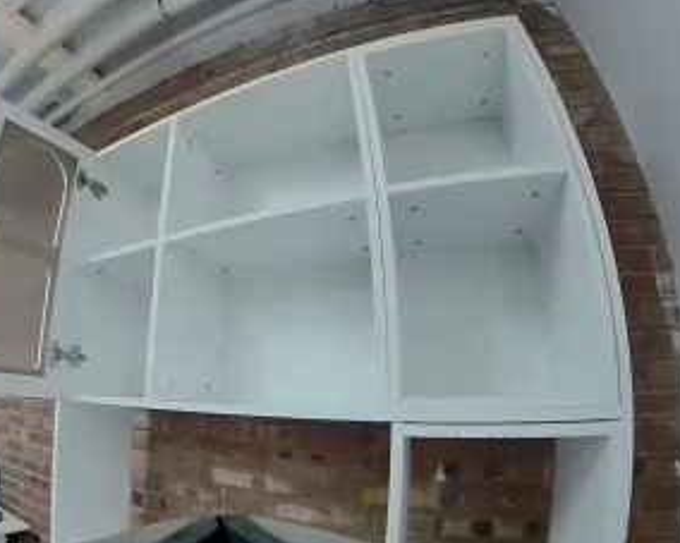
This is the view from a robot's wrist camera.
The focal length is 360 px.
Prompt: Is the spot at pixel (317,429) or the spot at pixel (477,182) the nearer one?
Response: spot at pixel (477,182)

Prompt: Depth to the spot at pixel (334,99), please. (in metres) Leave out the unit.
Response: 0.76

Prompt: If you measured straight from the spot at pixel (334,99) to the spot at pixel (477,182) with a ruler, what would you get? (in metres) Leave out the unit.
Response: 0.38

